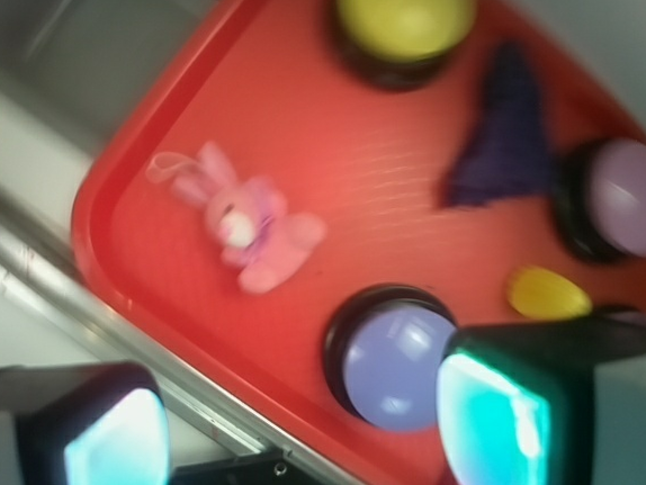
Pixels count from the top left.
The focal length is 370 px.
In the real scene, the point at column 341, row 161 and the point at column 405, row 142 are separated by 4cm, point to point.
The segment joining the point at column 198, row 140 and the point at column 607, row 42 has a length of 28cm.
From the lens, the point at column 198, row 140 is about 22cm away.
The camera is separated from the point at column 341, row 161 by 23cm.
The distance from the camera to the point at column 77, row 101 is 22cm.
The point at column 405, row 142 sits 24cm from the camera.
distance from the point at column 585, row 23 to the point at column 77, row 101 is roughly 34cm
